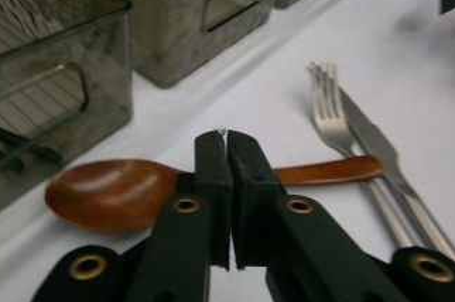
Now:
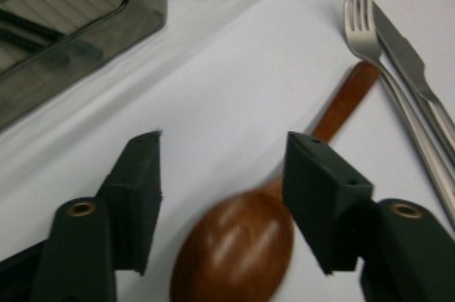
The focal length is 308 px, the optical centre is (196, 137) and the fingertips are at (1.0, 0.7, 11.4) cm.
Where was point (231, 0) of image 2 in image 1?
[199, 91]
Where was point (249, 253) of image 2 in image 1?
out of view
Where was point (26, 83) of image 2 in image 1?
out of view
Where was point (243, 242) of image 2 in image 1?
out of view
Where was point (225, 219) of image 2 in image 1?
out of view
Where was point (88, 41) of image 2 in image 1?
[47, 146]
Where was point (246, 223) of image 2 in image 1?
out of view
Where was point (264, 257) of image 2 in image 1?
out of view
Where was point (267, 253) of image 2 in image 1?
out of view
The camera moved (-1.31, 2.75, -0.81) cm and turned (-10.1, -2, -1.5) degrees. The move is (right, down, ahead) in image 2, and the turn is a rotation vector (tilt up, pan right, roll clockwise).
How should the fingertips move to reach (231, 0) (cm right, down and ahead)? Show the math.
Same point in image 1: (199, 91)
Lens distortion: small
Corrected for the turn = (199, 91) rotated by (10.1, 2, 1.5) degrees = (212, 34)
Shift in y = 34 − 0 = 34 px
Pixels from centre = 34 − 137 = -103 px
Depth = (focal length × move down − pixels from centre × move ahead) / shift = (308 × 2.75 − (-103) × (-0.81)) / 34 = (847 − 83.43) / 34 = 763.57 / 34 = 22.5 cm
Right of the camera = (x − centre x) × depth / focal length = (231 − 196) × 22.5 / 308 = 2.6 cm
Down from the camera = (y − centre y) × depth / focal length = (0 − 137) × 22.5 / 308 = -10.0 cm
Offset = (right, down, depth) − fingertips = (2.6, -10.0, 22.5) − (1.0, 0.7, 11.4) = (1.6, -10.7, 11.1) cm
Between the fingers? no
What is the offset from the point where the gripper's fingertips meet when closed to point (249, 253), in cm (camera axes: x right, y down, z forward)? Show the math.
Same point in image 1: out of view, so can't triangulate
Depth ≈ 12.2 cm
Right of the camera = (x − centre x) × depth / focal length = (249 − 196) × 12.2 / 308 = 2.1 cm
Down from the camera = (y − centre y) × depth / focal length = (253 − 137) × 12.2 / 308 = 4.6 cm
Offset = (right, down, depth) − fingertips = (2.1, 4.6, 12.2) − (1.0, 0.7, 11.4) = (1.1, 3.9, 0.8) cm
Between the fingers? no
